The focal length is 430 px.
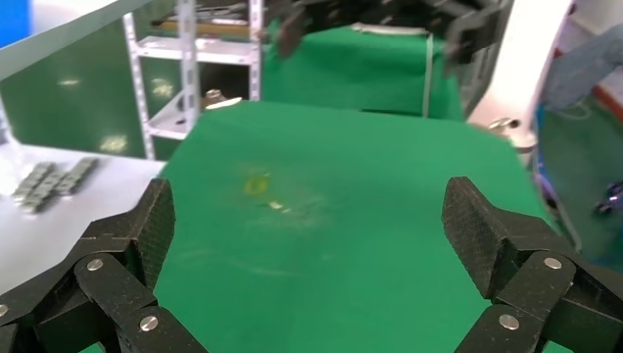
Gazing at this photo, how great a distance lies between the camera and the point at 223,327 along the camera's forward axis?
446 millimetres

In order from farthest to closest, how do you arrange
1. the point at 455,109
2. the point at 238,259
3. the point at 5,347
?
1. the point at 455,109
2. the point at 238,259
3. the point at 5,347

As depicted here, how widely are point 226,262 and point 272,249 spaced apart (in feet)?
0.201

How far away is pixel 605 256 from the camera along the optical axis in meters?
1.712

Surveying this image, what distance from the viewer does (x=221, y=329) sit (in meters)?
0.443

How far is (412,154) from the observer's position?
0.760m

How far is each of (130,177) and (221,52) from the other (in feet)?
2.276

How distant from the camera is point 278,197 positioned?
63.2cm

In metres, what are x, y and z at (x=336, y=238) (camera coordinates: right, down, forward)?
(0.031, 0.082, 0.571)

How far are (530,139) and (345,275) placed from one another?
4.339 feet

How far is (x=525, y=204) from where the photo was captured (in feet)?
2.186

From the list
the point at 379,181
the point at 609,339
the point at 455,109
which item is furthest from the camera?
the point at 455,109

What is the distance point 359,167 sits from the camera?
0.715 meters

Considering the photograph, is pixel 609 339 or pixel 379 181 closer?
pixel 609 339

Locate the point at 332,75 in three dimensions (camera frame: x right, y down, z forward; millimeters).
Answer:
(64, -318, 1351)

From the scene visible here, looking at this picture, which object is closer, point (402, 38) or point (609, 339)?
point (609, 339)

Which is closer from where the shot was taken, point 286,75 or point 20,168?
point 20,168

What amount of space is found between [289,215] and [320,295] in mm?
142

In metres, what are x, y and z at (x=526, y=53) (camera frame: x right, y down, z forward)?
(0.744, -0.429, 1.525)

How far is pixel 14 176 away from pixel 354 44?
0.949 metres

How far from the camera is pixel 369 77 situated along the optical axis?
1.335m

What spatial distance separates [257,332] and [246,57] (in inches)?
42.45

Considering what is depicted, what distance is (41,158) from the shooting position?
2.721 ft
